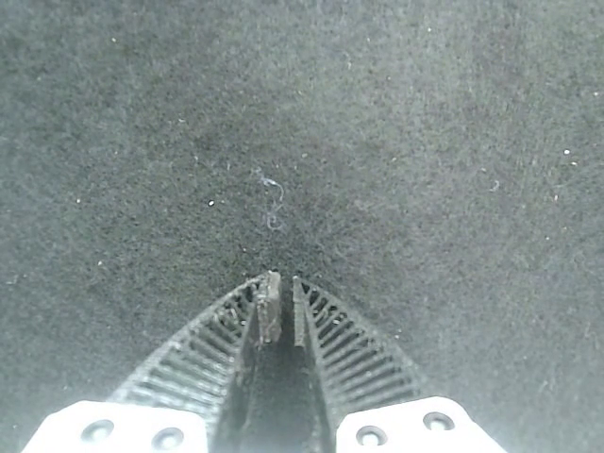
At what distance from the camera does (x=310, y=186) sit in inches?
5.69

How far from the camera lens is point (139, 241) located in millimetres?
148

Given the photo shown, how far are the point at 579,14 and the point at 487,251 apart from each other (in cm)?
8.4

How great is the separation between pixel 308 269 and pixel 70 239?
0.083 m

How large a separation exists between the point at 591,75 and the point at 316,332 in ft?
0.398

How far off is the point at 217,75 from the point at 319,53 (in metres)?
0.036

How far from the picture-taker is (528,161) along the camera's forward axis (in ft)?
0.458

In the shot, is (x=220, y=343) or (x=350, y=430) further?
(x=220, y=343)

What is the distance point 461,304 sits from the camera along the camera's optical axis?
138mm

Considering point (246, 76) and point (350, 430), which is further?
point (246, 76)

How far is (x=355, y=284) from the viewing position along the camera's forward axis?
5.56 inches

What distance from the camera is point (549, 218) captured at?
137 mm

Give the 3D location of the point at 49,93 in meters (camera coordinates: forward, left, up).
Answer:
(0.153, 0.088, 0.045)

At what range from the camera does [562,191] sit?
0.450ft

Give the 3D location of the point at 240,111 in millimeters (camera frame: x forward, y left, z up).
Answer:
(148, 20, 37)

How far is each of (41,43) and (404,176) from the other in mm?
137

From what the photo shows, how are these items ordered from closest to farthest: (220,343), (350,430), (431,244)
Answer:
(350,430), (220,343), (431,244)

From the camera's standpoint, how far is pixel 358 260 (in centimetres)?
14.2

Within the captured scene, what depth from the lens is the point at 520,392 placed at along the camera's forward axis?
0.437 feet

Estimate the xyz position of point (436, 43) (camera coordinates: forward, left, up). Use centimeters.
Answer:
(14.4, -4.6, 5.9)

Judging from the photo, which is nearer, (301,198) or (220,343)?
(220,343)

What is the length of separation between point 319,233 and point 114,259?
71 millimetres

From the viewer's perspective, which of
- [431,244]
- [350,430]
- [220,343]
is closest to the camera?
[350,430]
